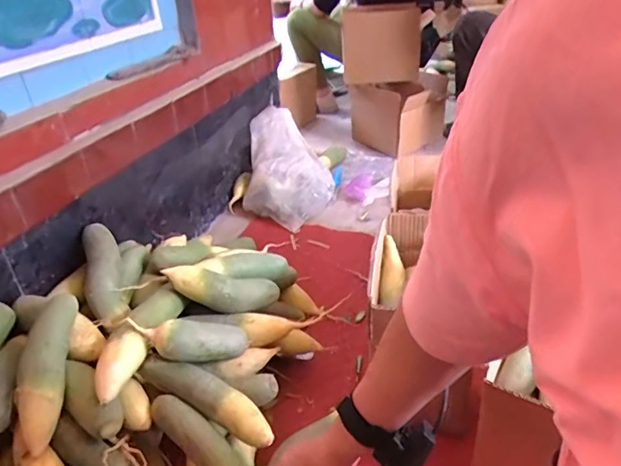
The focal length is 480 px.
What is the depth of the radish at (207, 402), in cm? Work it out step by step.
Endpoints: (147, 359), (274, 438)
True size ~ 21.7 cm
Size in pixels = sqrt((274 - 147)**2 + (438 - 359)**2) = 150 px
Depth = focal length * true size / size in pixels = 480 * 21.7 / 150 = 69.4 cm
